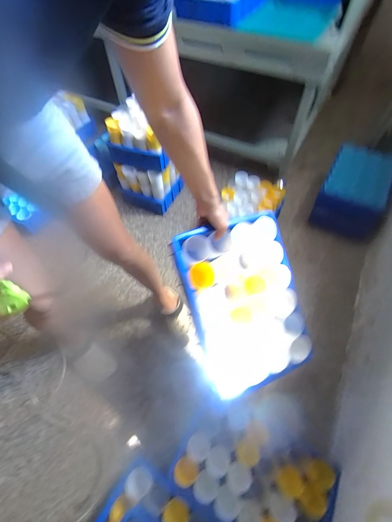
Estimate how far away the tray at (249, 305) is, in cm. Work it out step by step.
Edges: (203, 227), (252, 390)
Real size: about 41.6 cm
Size in pixels = sqrt((252 - 203)^2 + (390 - 227)^2) = 170 px
Focal length: about 260 px
Depth = focal length * real size / size in pixels = 260 * 41.6 / 170 = 63.6 cm
